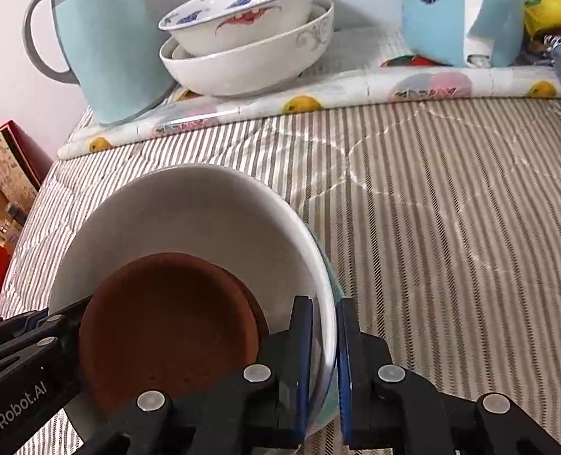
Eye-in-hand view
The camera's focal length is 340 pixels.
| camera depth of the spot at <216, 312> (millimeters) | 121 |
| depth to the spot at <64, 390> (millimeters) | 95 |
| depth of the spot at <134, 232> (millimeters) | 145 |
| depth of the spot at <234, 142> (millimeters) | 317 |
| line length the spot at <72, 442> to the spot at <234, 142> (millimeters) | 304 |
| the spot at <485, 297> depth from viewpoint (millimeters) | 182 |
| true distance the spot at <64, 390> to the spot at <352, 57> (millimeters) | 400 |
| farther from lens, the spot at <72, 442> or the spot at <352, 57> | spot at <352, 57> |
